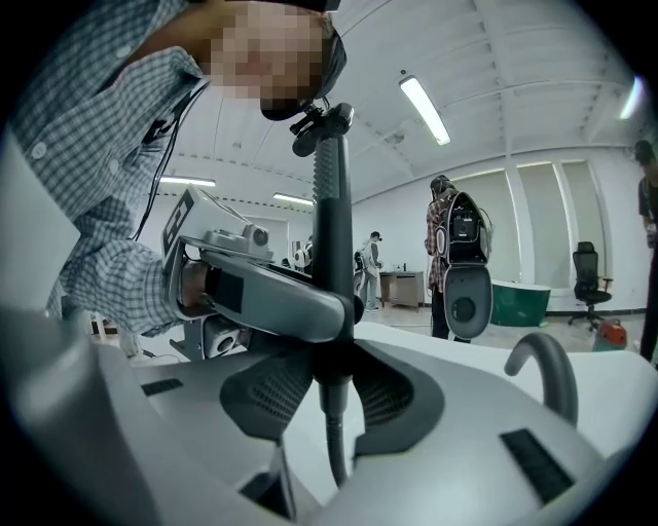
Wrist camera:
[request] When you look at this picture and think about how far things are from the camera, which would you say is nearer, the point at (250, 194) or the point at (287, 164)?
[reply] point at (287, 164)
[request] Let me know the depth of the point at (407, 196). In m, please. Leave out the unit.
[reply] 3.41
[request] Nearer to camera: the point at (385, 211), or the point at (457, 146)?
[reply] point at (457, 146)
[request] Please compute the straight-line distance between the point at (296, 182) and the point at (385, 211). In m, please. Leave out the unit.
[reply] 2.40
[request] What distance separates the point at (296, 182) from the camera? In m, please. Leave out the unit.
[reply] 3.58
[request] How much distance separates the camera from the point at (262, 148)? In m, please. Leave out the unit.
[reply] 2.28
